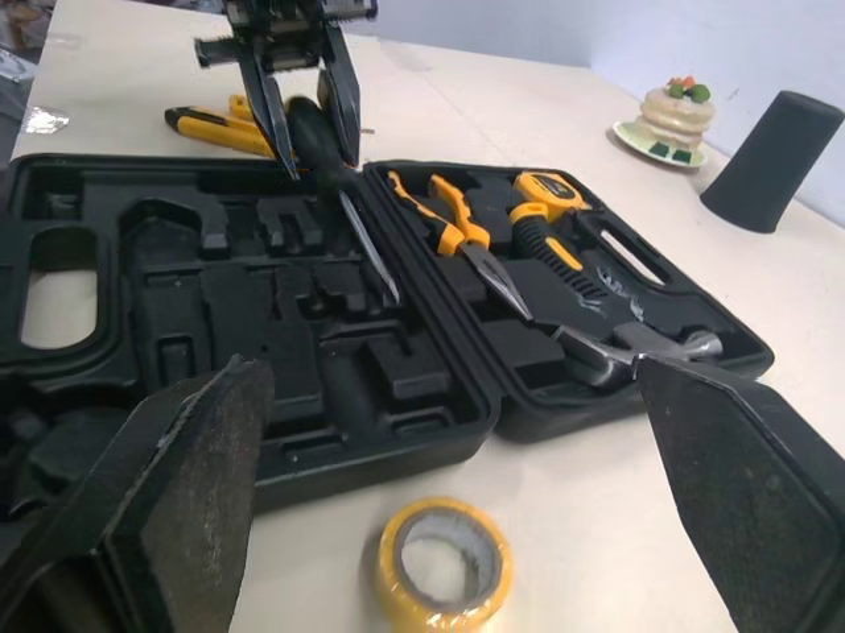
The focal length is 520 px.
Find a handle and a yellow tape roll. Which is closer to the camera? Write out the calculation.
Handle: at (444, 236), depth: about 30.8 cm
Yellow tape roll: at (446, 520), depth: about 18.9 cm
Compare the depths: 18.9 < 30.8
Closer to the camera: yellow tape roll
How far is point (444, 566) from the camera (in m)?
0.18
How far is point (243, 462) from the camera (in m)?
0.08
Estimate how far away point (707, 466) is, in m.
0.08
